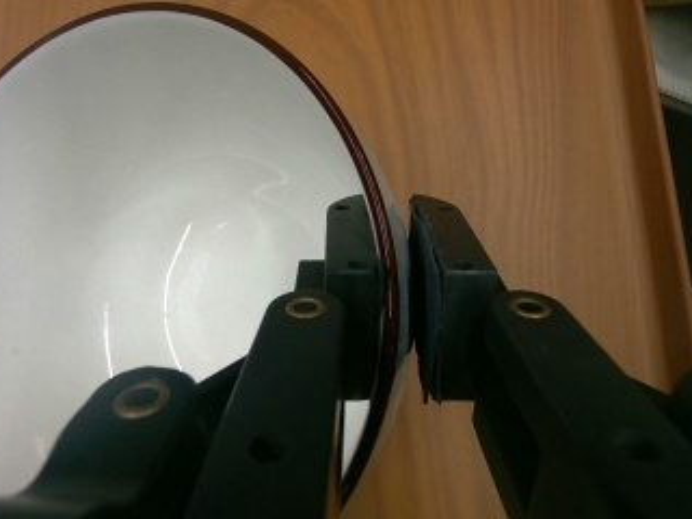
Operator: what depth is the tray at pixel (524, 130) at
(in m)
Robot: 0.173 m
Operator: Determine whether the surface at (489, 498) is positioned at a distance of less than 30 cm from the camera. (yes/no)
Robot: yes
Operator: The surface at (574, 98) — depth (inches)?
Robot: 6.8 in
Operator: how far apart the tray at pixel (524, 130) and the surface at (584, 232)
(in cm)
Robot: 4.3 cm
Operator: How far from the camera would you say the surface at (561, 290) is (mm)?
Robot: 162 mm
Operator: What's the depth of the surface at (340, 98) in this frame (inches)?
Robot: 7.1 in
